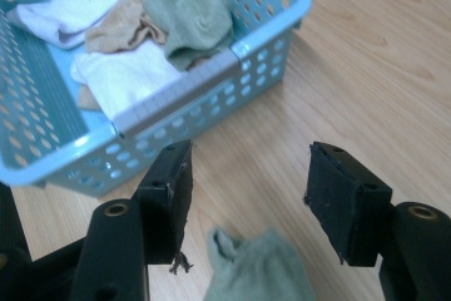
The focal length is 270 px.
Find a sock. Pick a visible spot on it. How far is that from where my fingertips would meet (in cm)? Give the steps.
Where the fingertips would meet: pixel (245, 166), depth ≈ 11.2 cm
Sock: pixel (258, 267), depth ≈ 16.2 cm
Forward = object depth - fingertip depth = 16.2 - 11.2 = 5.0 cm
Right of the fingertips ≈ 1.2 cm
Down from the fingertips ≈ 6.4 cm
Distance = √(forward² + right² + down²) = √(5.0² + 1.2² + 6.4²) = 8.2 cm
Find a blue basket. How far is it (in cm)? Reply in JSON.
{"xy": [10, 64], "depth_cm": 23.1}
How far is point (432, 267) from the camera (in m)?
0.051
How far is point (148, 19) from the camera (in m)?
0.263
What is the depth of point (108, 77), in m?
0.235
